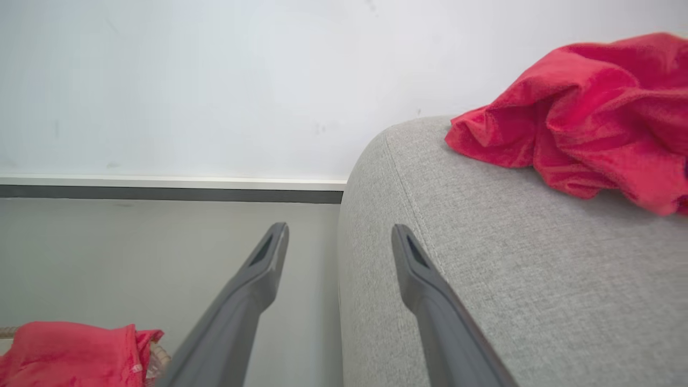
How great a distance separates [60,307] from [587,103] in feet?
2.346

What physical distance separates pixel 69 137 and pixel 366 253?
70.2 cm

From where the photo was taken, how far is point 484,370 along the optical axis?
0.055 metres

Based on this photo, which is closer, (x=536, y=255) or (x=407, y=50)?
(x=536, y=255)

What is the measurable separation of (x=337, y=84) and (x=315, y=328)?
1.459ft

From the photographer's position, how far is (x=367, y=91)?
505 millimetres

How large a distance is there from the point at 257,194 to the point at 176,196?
19.7 cm

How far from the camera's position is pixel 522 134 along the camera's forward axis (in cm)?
18.2

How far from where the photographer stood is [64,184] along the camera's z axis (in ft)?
1.931

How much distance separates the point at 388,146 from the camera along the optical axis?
0.905 feet

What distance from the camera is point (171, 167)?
594 millimetres

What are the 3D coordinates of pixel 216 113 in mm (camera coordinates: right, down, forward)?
(-252, -202, 518)

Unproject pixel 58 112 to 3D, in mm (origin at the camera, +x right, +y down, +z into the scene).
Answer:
(-566, -205, 490)

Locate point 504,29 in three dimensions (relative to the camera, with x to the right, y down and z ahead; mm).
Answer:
(283, -324, 441)

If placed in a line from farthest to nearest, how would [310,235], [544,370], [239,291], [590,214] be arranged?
[310,235], [590,214], [544,370], [239,291]

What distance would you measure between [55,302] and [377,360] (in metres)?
0.583

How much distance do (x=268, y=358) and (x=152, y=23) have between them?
0.571m

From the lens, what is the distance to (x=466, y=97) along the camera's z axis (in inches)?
20.44

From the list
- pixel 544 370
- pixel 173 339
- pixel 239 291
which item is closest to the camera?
pixel 239 291

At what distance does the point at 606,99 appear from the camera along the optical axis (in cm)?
13.7

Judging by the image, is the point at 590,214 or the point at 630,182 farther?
the point at 590,214

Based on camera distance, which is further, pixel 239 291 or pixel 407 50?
pixel 407 50

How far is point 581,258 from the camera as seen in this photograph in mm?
138
